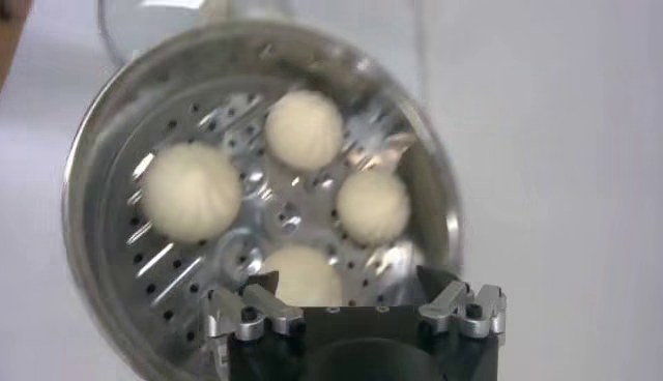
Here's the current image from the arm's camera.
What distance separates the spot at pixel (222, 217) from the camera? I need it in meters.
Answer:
It's about 0.264 meters away.
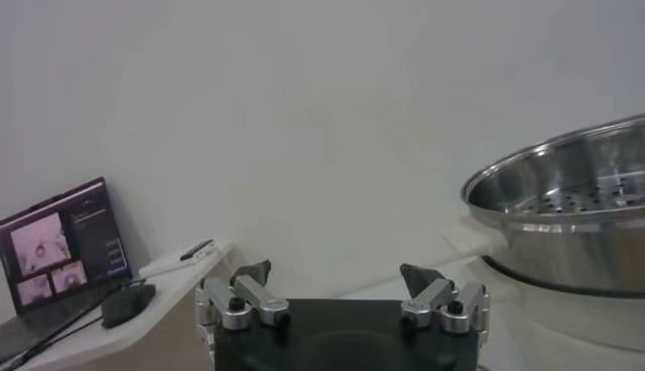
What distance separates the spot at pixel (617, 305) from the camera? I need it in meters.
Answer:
It's about 0.264 meters away.
